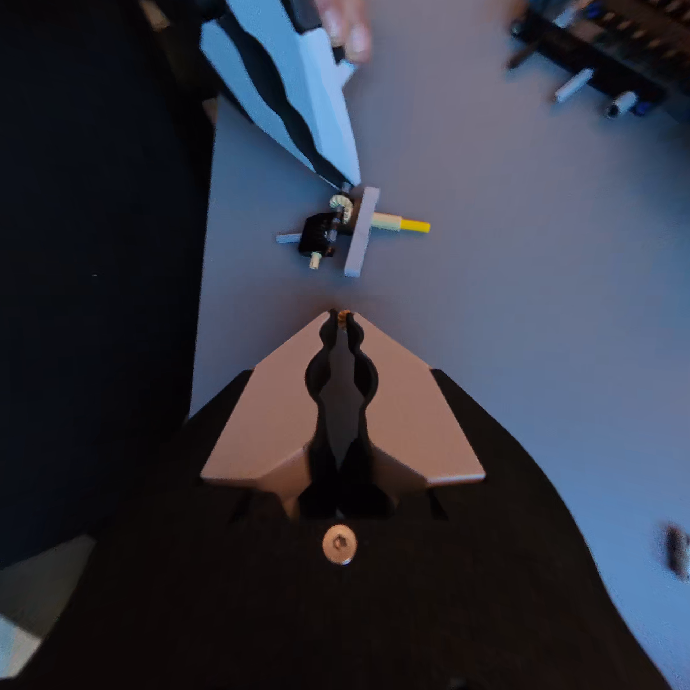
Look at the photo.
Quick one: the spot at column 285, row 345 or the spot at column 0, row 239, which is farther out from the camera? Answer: spot at column 0, row 239
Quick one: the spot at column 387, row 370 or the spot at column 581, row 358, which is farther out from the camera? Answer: spot at column 581, row 358
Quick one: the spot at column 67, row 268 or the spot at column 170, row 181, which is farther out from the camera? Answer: spot at column 170, row 181
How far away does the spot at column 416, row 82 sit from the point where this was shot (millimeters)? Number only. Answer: 176
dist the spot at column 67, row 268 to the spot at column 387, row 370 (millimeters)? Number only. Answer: 190
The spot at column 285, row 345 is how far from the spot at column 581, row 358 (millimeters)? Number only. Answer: 132
